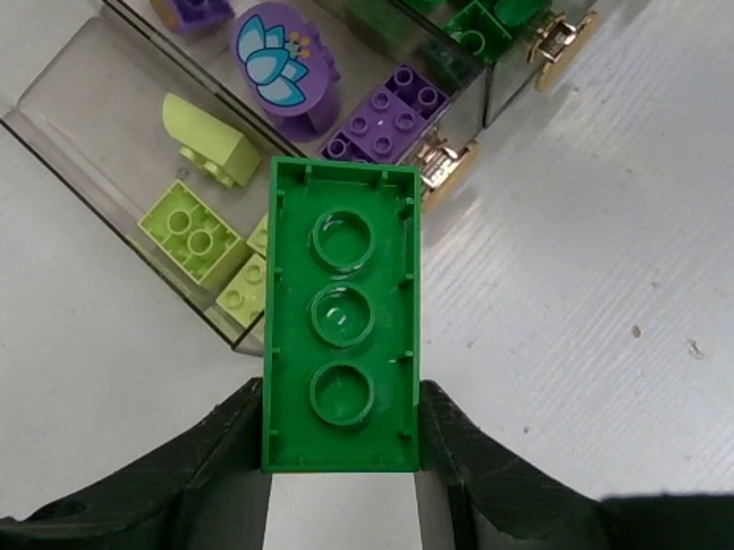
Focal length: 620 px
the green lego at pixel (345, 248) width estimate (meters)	0.030
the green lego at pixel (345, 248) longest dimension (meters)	0.062
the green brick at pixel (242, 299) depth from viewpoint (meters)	0.300
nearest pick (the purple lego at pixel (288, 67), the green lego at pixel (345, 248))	green lego
